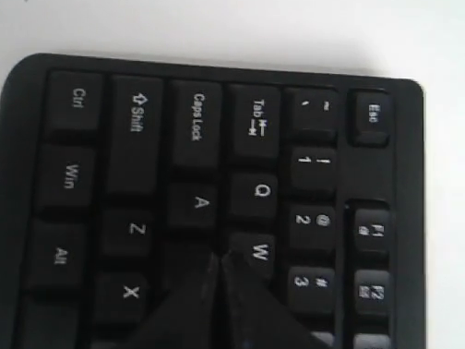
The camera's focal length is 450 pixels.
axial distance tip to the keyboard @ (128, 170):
3 centimeters
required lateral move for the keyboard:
left
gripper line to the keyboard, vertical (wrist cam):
3 centimeters up
